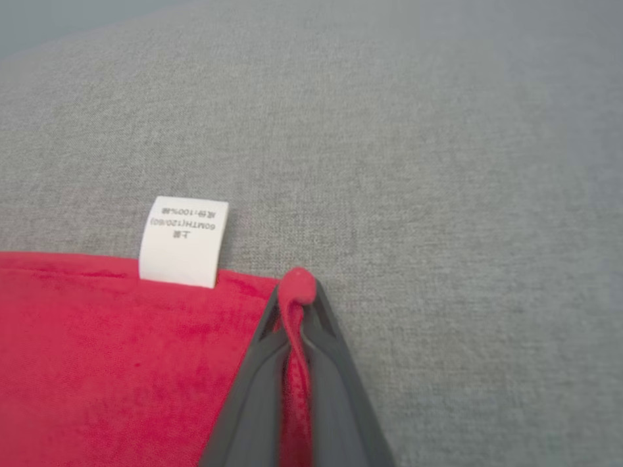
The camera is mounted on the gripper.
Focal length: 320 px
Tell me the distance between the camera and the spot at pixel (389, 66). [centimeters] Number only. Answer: 15.1
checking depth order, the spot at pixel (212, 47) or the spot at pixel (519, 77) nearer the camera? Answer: spot at pixel (519, 77)
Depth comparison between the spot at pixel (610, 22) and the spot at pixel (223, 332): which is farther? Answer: spot at pixel (610, 22)
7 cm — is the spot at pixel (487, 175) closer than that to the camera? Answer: No.
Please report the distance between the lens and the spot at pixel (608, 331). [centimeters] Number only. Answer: 8.4
